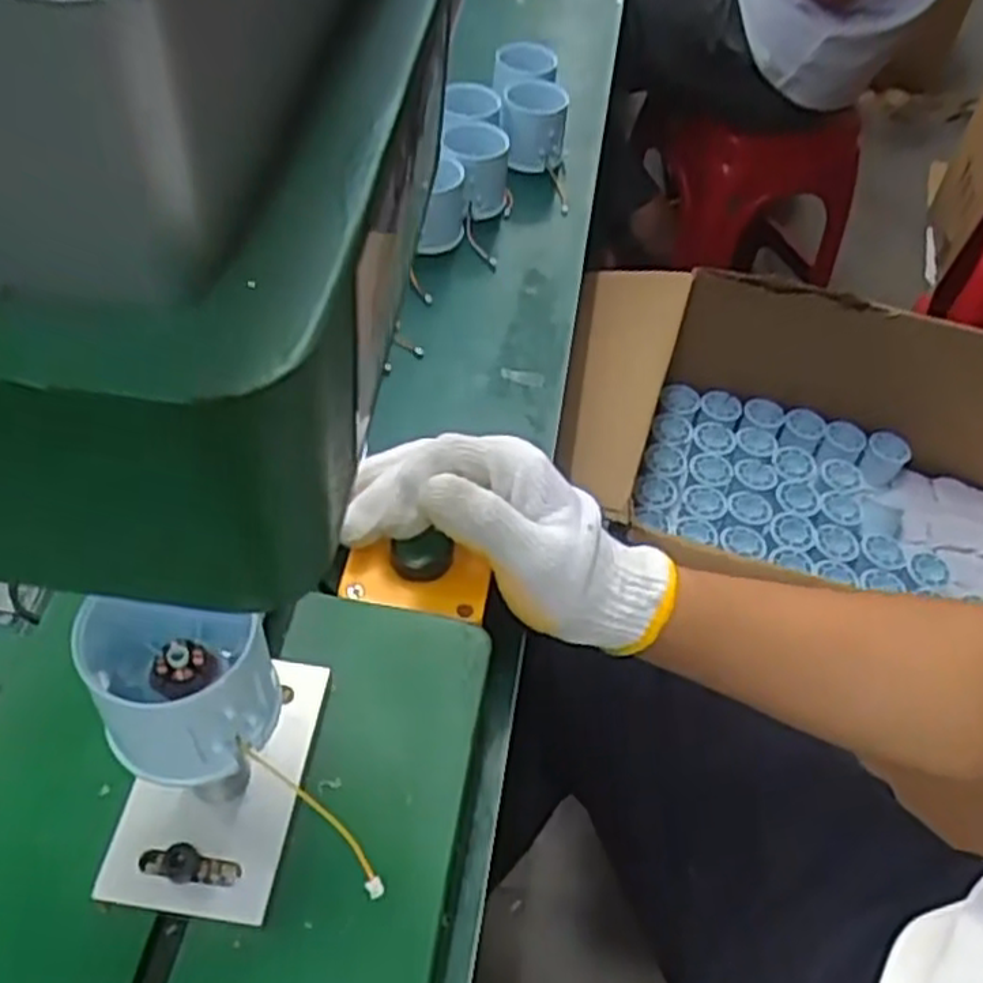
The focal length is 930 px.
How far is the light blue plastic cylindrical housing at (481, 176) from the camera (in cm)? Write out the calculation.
Edge pixels: (475, 120), (475, 220)
True size ≈ 7.5 cm
Size in the image = 220 - 120 = 100 px
Distance = focal length · true size / size in the image = 930 · 7.5 / 100 = 69.8 cm
